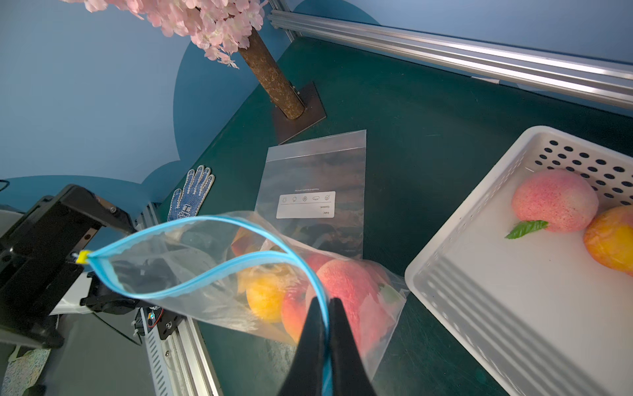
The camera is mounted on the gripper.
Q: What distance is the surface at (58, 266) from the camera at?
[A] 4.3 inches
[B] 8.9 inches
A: [B]
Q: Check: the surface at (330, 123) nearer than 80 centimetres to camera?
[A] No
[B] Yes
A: [B]
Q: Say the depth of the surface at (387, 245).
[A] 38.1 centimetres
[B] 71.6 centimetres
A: [A]
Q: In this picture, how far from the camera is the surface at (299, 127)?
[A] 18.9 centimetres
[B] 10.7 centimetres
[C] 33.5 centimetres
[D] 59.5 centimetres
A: [D]
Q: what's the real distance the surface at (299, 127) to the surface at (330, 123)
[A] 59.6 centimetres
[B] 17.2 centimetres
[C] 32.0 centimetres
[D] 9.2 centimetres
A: [D]
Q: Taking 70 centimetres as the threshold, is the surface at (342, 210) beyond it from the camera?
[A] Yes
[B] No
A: [B]
